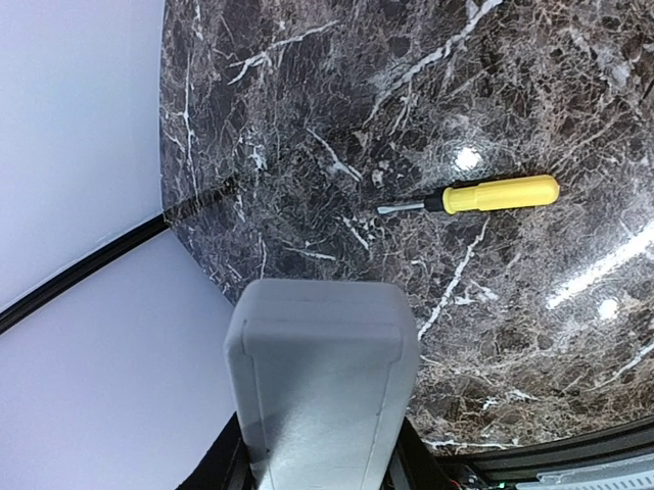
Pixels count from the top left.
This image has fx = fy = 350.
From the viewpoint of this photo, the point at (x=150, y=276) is 0.732 m away.
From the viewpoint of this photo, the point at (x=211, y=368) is 0.667 m away.
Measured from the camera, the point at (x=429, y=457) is 0.065 m away.
